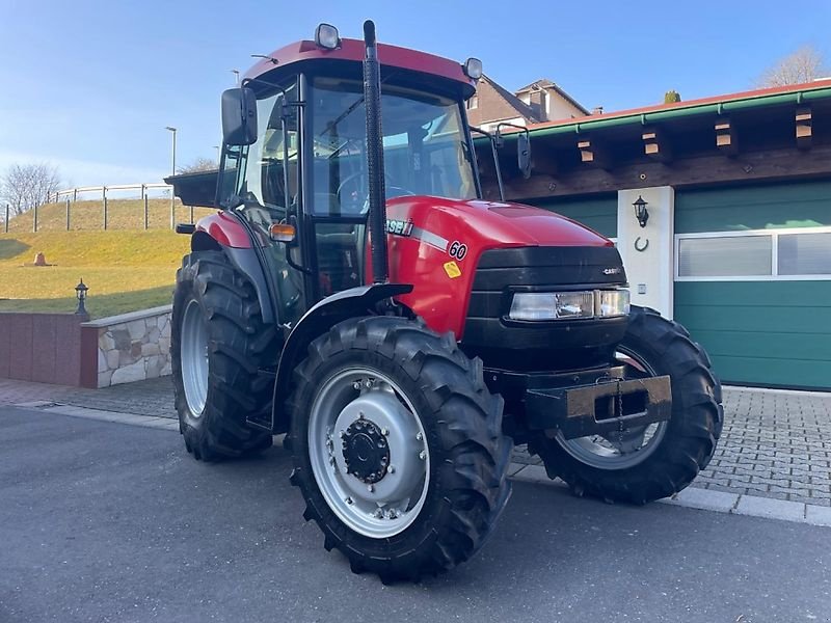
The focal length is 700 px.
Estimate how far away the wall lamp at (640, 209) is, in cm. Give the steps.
Edge pixels: (638, 196), (645, 227)
Real span ≈ 36.9 cm
Apparent span = √((645 - 638)² + (227 - 196)²) = 32 px
Depth = focal length · real span / apparent span = 700 · 36.9 / 32 = 807.2 cm
